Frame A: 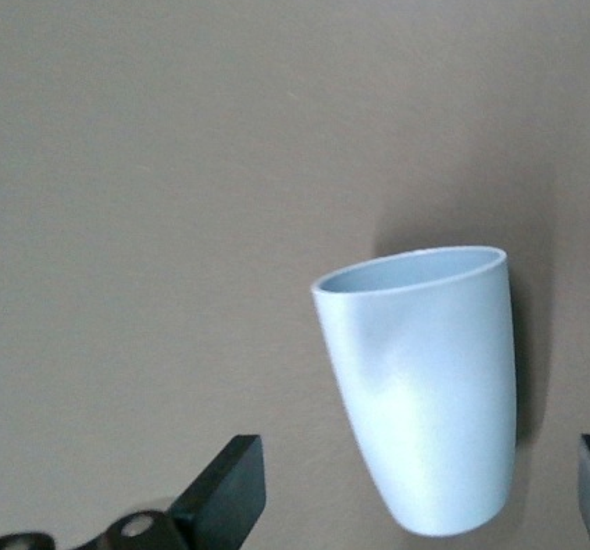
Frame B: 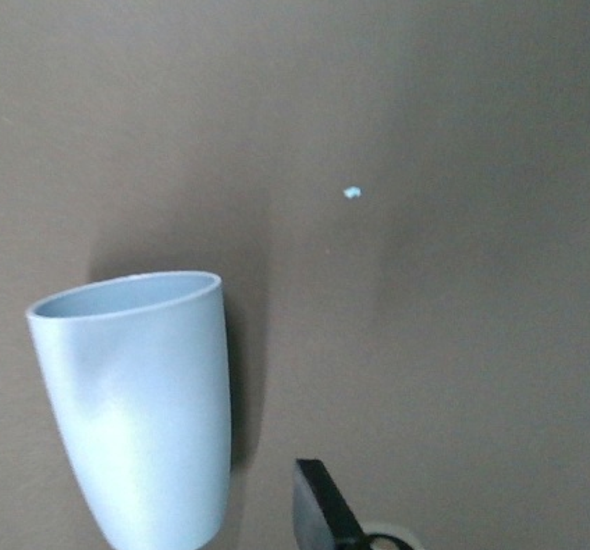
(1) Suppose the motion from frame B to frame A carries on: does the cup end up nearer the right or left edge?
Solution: Right
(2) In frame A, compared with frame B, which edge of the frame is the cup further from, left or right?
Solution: Left
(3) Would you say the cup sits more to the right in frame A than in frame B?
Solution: Yes
